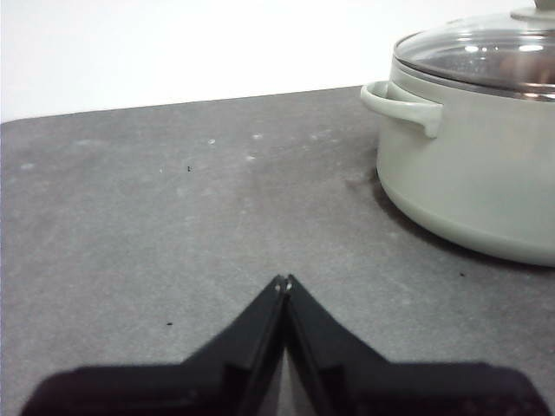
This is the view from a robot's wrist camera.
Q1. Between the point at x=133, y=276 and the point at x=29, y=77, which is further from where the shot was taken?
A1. The point at x=29, y=77

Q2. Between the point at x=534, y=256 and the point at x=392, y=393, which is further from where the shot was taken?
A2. The point at x=534, y=256

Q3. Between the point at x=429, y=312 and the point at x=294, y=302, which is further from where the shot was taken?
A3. The point at x=429, y=312

